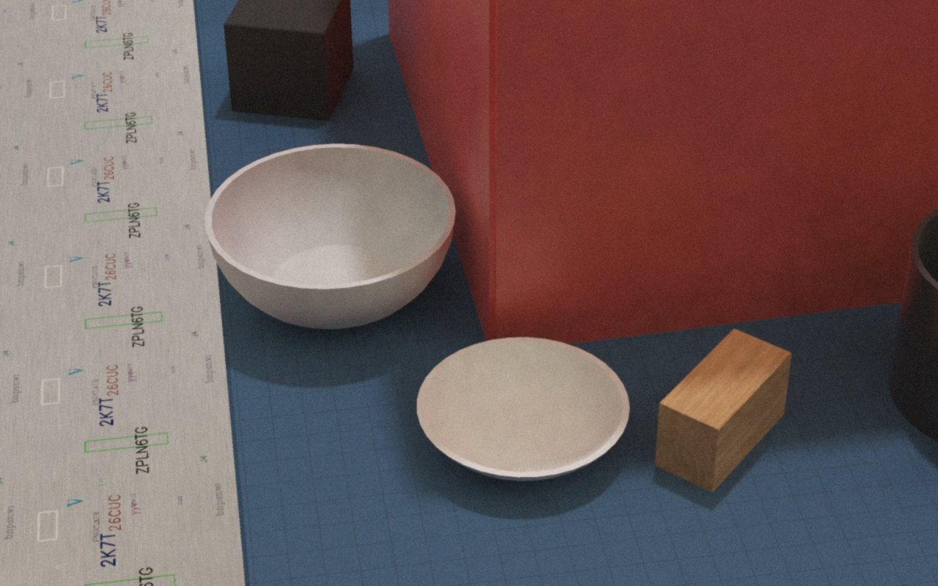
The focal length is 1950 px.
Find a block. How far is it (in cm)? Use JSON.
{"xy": [722, 409], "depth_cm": 80.7}
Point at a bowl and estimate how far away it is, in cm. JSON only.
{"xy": [522, 408], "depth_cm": 85.6}
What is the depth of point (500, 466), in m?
0.83
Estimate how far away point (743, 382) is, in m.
0.82
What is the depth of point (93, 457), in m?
1.92
